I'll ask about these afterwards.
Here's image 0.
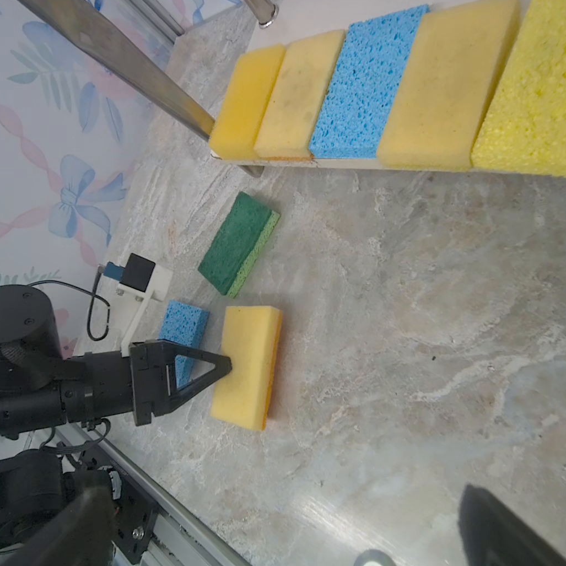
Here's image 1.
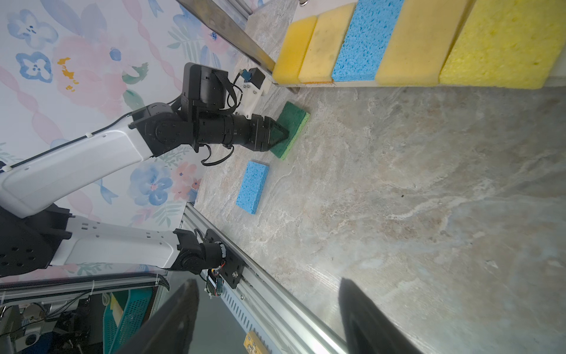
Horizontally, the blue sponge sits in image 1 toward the right.
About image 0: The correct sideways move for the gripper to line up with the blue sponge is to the right.
